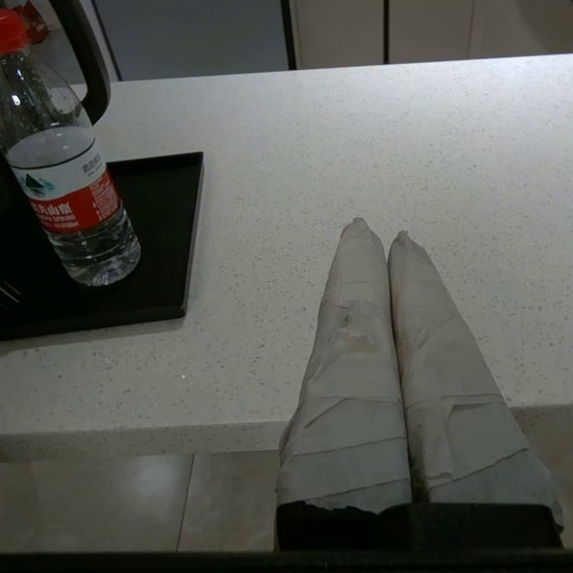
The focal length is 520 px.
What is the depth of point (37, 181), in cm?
37.0
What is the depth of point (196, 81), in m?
0.753
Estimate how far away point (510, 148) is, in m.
0.583
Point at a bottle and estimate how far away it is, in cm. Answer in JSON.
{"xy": [40, 124], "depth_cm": 35.6}
